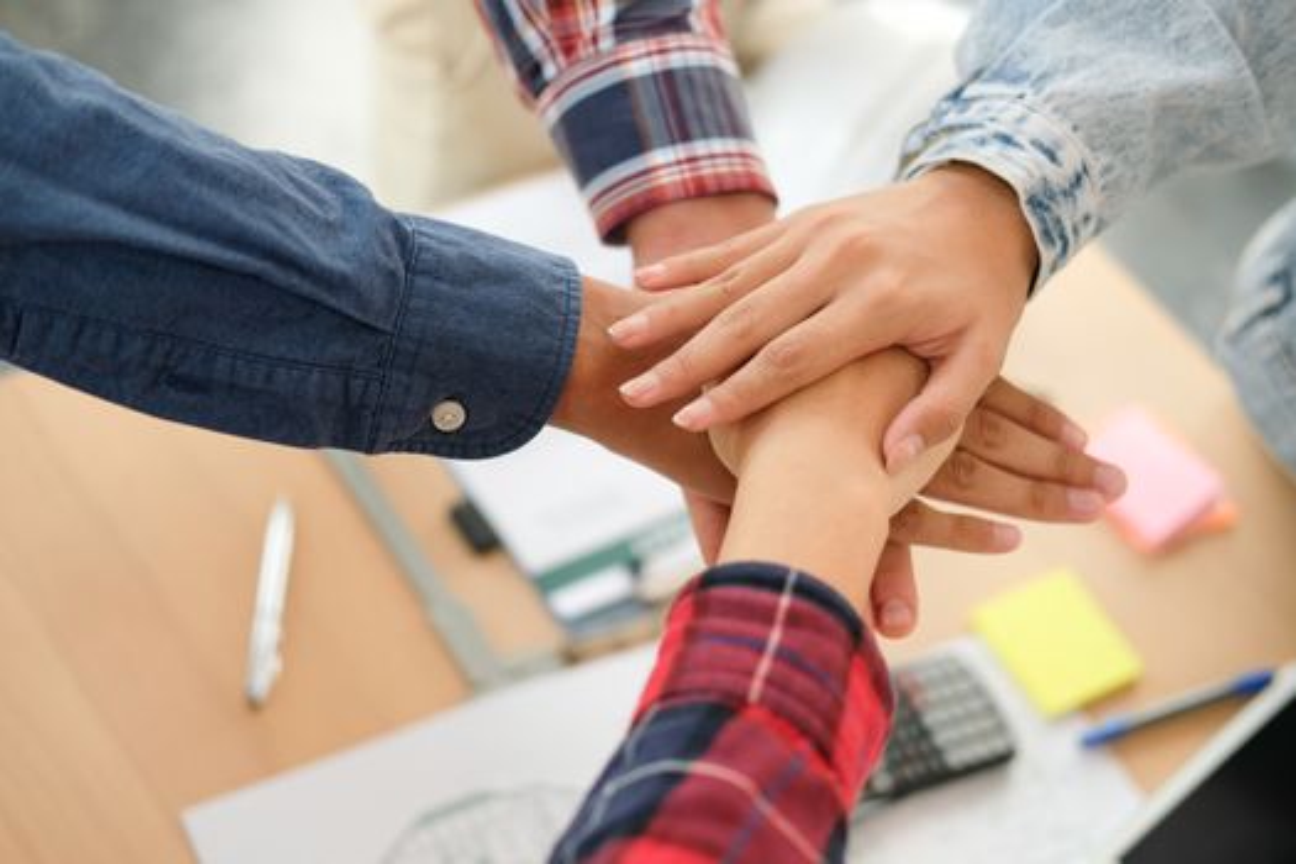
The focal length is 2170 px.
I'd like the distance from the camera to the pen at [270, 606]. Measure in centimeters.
113.0cm.
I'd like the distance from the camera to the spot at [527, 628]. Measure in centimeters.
115.9cm.
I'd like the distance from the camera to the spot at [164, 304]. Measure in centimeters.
95.5cm.
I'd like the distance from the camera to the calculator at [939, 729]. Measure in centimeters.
114.6cm.
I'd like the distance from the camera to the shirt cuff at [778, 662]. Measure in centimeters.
84.3cm.
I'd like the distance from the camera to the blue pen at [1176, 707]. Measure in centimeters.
117.4cm.
